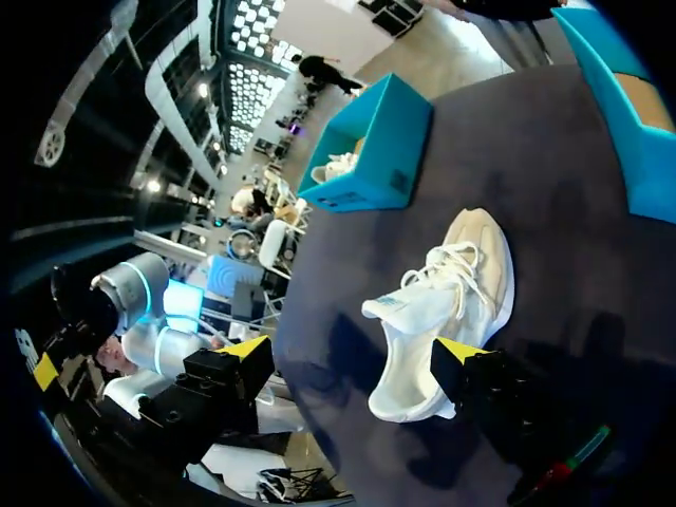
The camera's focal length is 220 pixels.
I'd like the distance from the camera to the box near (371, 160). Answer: 14.8 in
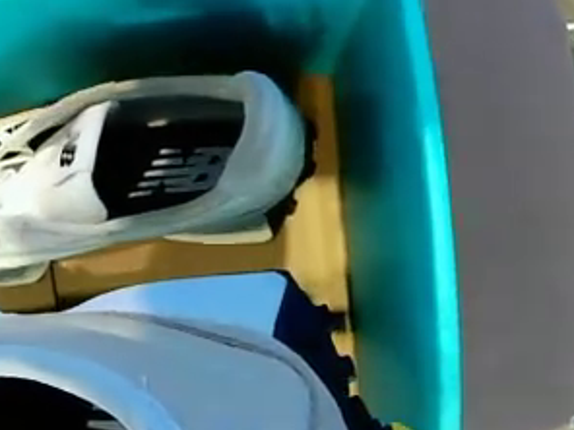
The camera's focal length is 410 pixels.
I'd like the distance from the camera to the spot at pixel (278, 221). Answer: 9.9 in
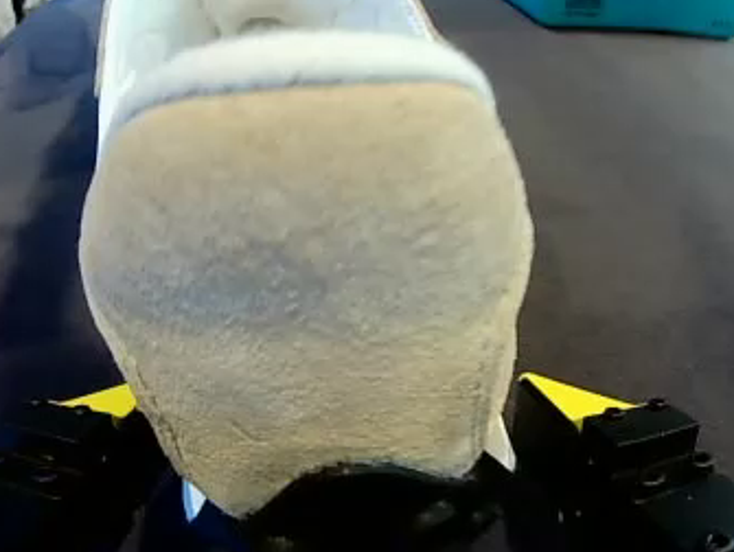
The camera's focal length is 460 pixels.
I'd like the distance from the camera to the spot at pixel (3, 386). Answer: 5.4 in
